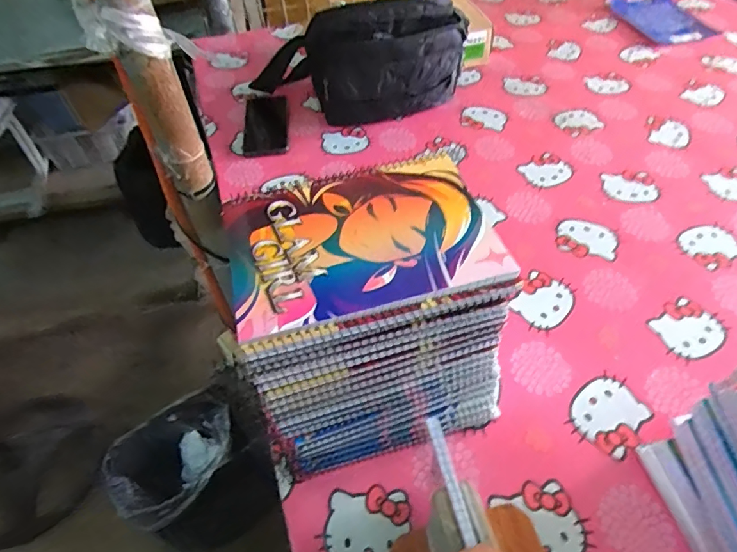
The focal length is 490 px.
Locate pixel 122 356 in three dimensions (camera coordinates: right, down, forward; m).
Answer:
(-0.810, 0.269, 1.628)

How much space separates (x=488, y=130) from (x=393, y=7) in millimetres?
247

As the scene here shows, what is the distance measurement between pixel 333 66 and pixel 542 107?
385mm

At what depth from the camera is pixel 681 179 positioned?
0.728 m

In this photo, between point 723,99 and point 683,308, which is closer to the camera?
point 683,308

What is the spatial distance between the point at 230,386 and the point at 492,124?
0.781 meters

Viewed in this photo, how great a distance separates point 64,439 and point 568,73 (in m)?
1.582

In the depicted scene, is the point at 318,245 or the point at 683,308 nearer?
the point at 318,245

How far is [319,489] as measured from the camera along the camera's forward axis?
0.467 meters

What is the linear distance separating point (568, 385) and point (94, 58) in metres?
1.503

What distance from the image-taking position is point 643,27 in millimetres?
1055

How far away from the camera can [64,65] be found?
1480 millimetres

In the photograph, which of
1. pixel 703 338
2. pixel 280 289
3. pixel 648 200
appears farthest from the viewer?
pixel 648 200

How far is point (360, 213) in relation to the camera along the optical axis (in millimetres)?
392

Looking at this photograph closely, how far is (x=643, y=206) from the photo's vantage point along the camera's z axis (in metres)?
0.695

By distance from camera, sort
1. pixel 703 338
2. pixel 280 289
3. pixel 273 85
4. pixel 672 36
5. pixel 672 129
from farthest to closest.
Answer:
pixel 672 36 > pixel 273 85 > pixel 672 129 > pixel 703 338 > pixel 280 289

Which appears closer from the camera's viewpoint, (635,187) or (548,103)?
(635,187)

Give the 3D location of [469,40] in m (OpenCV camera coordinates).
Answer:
(0.196, -0.456, 0.951)

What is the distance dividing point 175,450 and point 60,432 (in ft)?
1.576

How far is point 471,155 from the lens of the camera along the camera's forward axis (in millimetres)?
783

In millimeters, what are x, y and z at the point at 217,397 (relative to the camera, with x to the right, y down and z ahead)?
(-338, 275, 1098)

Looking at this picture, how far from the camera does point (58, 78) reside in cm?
153.4

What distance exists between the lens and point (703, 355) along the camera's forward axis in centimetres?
53.2
